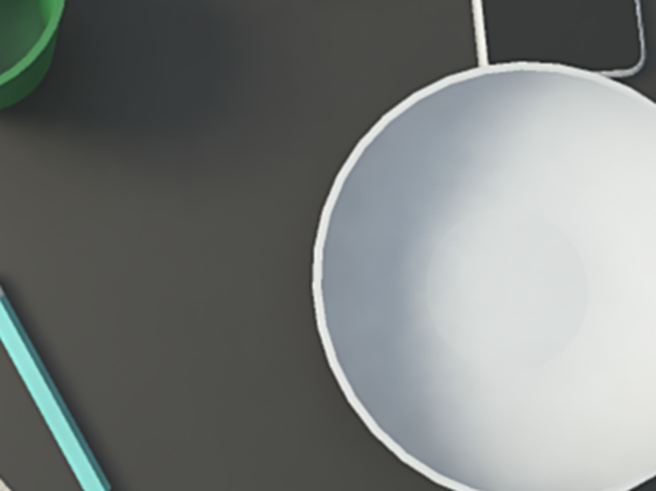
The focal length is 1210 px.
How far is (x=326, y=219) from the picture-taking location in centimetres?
46.6

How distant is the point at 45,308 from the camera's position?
1.634 feet

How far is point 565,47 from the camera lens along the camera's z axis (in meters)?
0.53

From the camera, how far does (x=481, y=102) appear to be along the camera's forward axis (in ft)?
1.63

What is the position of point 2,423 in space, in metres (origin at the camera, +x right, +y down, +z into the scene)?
(-0.133, 0.073, 0.491)

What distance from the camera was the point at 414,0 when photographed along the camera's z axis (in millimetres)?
530

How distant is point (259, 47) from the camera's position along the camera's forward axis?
52.1 centimetres

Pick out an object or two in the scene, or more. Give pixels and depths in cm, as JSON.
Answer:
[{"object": "bowl", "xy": [533, 284], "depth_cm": 51.7}, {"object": "pencil", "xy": [45, 396], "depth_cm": 48.5}]

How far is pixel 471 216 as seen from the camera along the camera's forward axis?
51.7cm

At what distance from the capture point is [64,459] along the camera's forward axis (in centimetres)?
49.2
